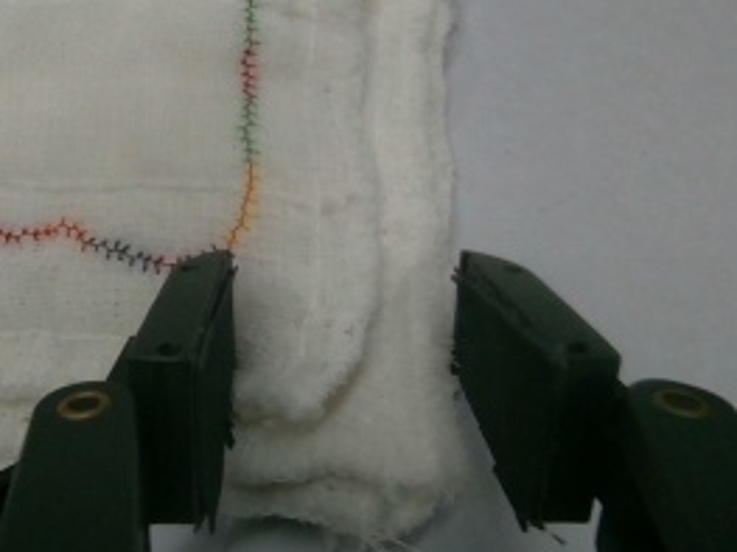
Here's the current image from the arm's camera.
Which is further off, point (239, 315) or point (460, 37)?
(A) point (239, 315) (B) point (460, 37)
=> B
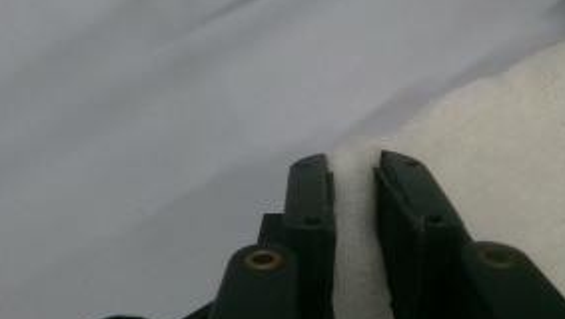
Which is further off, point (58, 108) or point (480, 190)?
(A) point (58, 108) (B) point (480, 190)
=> A
